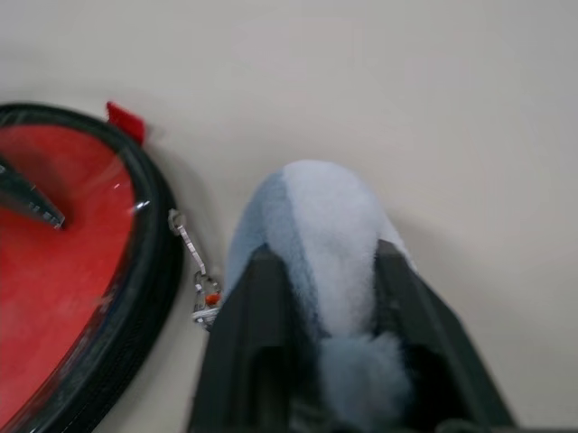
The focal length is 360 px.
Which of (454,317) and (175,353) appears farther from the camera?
(175,353)

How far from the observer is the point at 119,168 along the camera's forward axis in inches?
6.72

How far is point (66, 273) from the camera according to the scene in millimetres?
147

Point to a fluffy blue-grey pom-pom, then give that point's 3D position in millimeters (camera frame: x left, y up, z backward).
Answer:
[316, 226], at (-7, -2, -78)

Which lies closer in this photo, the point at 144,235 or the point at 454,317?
the point at 454,317

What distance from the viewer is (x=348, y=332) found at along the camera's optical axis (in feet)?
0.219

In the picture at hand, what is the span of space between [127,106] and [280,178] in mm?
164

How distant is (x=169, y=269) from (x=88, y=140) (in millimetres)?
85

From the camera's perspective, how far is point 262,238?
0.289 ft

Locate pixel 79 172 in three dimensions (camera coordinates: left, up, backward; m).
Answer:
(0.099, 0.021, -0.171)

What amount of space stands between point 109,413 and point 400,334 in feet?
0.429

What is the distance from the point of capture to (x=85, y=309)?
138 millimetres

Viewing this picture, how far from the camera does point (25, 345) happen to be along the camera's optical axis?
0.439 ft

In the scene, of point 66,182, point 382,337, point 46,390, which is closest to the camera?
point 382,337

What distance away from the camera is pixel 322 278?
0.232 feet

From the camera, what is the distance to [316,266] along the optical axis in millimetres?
72

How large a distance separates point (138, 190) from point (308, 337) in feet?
0.410

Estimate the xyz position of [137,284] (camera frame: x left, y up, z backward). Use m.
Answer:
(0.058, -0.027, -0.141)

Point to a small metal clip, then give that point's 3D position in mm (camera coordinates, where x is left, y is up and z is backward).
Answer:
(191,246), at (43, -14, -164)
